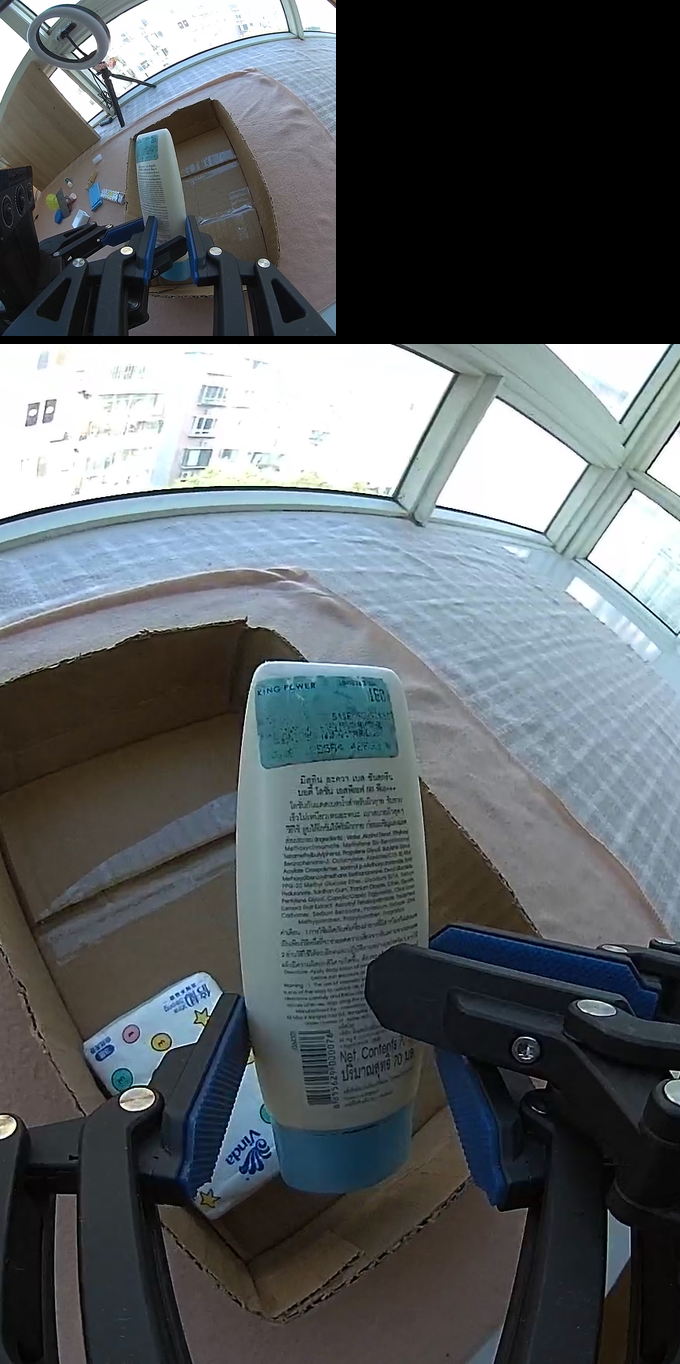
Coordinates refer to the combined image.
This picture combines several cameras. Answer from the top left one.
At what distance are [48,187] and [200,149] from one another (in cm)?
75.7

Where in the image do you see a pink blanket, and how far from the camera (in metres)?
(286,144), 0.199 metres

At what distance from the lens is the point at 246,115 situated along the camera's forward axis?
0.868 ft

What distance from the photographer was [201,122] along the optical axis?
0.27 m

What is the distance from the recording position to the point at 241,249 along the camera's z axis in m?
0.16

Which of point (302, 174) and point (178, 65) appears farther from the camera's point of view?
point (178, 65)

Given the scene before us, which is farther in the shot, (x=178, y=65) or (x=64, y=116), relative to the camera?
(x=178, y=65)

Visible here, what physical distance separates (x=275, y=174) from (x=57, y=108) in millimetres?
612

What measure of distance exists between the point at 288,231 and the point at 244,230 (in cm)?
6.1

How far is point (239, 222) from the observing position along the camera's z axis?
0.18 m

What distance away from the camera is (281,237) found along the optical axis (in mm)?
146

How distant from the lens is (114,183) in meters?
0.35

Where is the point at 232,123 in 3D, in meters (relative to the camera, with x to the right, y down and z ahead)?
(0.084, -0.059, 0.190)

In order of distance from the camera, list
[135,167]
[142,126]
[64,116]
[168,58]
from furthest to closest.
[168,58], [64,116], [142,126], [135,167]

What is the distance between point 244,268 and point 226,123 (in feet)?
0.70

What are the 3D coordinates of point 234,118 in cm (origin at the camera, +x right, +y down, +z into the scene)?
(12.7, -9.6, 27.5)

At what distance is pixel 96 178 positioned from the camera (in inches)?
15.90

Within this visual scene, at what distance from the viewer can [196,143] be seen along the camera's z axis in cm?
28.3
